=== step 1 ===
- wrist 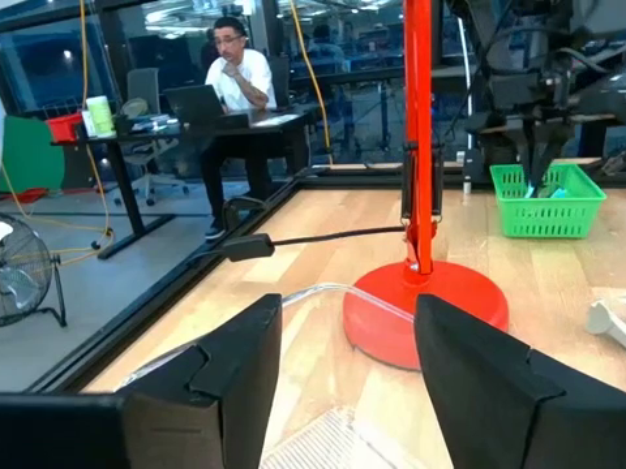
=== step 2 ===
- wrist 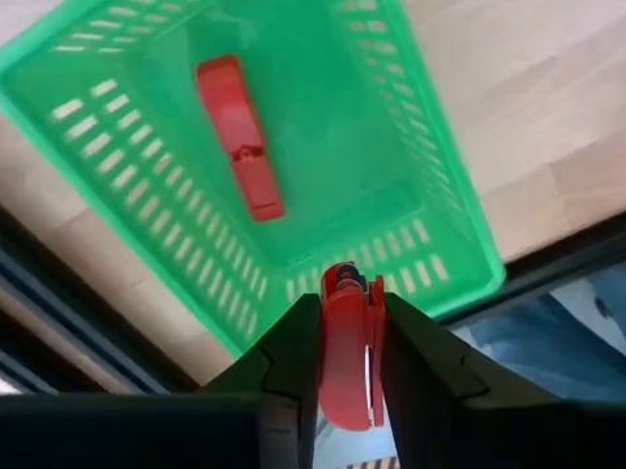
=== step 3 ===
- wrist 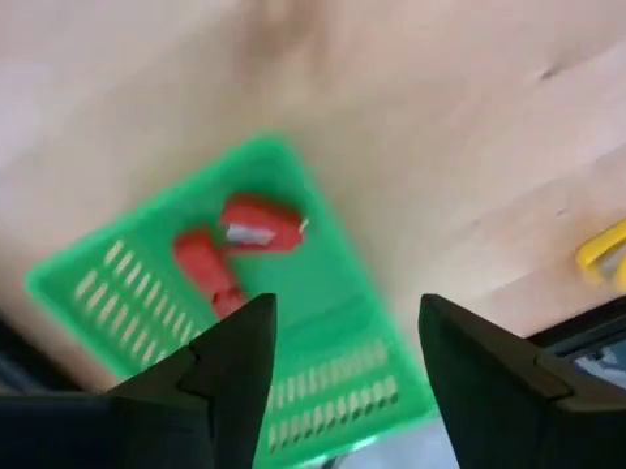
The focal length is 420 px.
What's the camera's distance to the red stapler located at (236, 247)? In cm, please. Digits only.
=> 20.6
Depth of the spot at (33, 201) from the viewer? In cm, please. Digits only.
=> 20.2
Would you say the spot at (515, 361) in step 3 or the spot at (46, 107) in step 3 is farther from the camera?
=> spot at (46, 107) in step 3
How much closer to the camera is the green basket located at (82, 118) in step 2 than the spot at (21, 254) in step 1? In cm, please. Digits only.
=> 193.9
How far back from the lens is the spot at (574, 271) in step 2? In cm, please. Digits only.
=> 23.9
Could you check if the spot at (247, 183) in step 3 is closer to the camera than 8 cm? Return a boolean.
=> False
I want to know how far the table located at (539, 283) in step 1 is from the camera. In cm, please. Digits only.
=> 44.8
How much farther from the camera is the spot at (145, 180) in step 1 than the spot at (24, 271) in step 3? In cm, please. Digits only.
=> 340.9
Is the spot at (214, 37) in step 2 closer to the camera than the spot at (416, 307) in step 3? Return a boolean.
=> True
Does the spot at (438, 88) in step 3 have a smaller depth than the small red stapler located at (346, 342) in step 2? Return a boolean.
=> False
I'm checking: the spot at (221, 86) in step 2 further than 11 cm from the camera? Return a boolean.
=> True
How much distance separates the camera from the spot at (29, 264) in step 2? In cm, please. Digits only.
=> 21.0
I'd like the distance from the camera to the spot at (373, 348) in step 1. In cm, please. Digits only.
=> 36.8
